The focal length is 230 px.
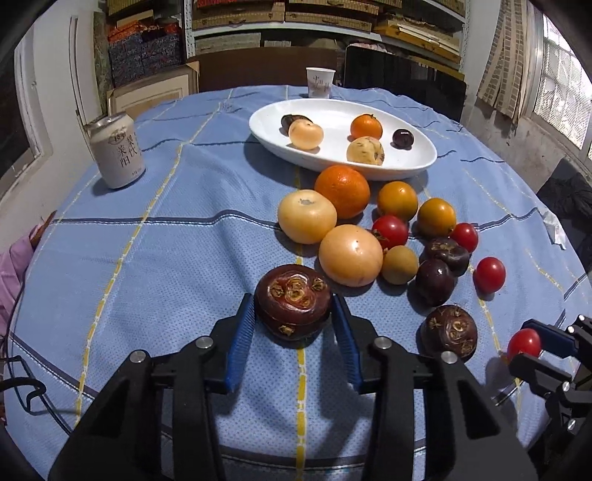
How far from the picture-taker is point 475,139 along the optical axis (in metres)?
0.39

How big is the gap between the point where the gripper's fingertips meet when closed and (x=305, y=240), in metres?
0.05

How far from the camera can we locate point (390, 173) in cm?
19.2

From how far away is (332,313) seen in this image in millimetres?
115

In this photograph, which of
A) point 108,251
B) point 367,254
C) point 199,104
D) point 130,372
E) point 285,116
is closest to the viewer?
point 130,372

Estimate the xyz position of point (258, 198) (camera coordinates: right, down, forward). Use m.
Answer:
(-0.032, -0.042, 0.205)

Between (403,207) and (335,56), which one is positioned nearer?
(403,207)

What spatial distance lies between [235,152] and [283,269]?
211 mm

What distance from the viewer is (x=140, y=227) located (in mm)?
180

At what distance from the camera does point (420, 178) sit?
9.96 inches

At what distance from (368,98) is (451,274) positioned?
0.62m

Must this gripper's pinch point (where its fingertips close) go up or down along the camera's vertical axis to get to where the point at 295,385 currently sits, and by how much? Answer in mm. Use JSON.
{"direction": "down", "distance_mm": 41}

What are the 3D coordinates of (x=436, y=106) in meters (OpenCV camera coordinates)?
(1.031, -0.984, 1.165)

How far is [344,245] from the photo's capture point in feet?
0.46

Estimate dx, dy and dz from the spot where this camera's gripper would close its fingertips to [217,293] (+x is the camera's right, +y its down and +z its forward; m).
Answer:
(-0.049, -0.003, 0.010)

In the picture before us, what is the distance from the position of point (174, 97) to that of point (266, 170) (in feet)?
4.14

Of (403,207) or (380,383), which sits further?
(403,207)

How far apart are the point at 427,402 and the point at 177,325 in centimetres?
13.7

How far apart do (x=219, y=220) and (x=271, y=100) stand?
0.42 meters

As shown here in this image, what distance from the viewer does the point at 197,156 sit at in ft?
0.83

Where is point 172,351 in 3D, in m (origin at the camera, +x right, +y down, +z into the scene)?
(-0.071, 0.063, 0.110)

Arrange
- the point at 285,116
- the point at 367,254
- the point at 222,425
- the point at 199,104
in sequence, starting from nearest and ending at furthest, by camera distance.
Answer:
the point at 222,425
the point at 367,254
the point at 285,116
the point at 199,104

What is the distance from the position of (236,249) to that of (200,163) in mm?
149

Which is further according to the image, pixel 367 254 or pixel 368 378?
pixel 367 254

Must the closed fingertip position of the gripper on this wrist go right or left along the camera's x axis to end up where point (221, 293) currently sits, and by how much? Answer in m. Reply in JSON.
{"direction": "left", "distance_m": 0.046}

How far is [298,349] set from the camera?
0.12 metres

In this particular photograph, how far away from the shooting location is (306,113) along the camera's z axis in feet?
1.10
